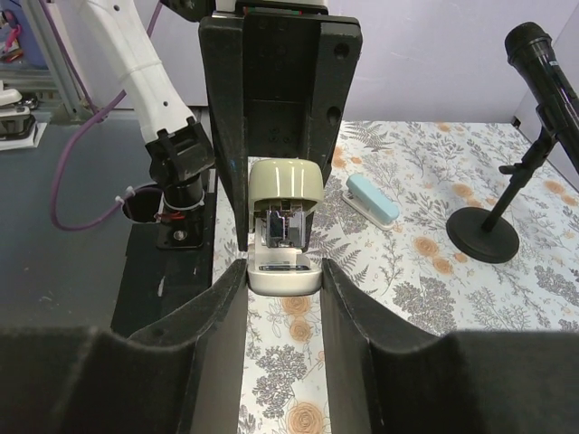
camera to the light blue bar seen at (371, 199) longer than camera to pixel (347, 333)? (Y/N) -> Y
What's farther from the viewpoint: pixel (283, 264) or pixel (384, 344)? -> pixel (283, 264)
What's the distance between pixel (35, 270) and the light blue bar seen at (371, 199) in centimeters? Leave out the unit. -> 50.3
Estimate the distance from the camera to pixel (35, 270). I need it in centimeters. Leave out the unit. -> 48.8
Please tell me the depth of pixel (34, 364) as seen from the camera. I need it in centimeters. Leave out the unit. -> 3.1
